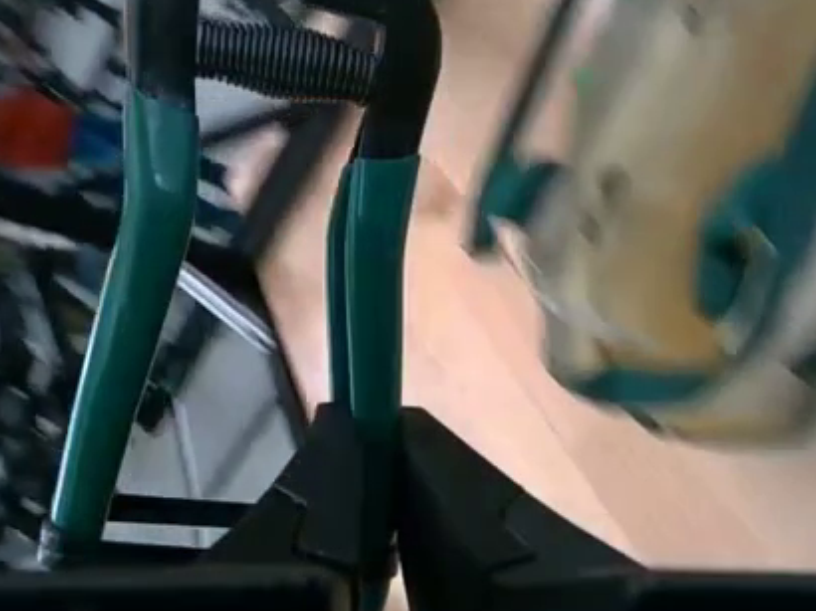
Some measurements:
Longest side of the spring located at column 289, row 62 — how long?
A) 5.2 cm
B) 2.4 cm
B
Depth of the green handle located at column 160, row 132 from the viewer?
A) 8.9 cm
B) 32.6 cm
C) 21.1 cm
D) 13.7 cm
A
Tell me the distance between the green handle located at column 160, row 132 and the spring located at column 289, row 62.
2.1 cm
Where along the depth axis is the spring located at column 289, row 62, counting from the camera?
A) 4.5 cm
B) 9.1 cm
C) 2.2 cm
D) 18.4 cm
B
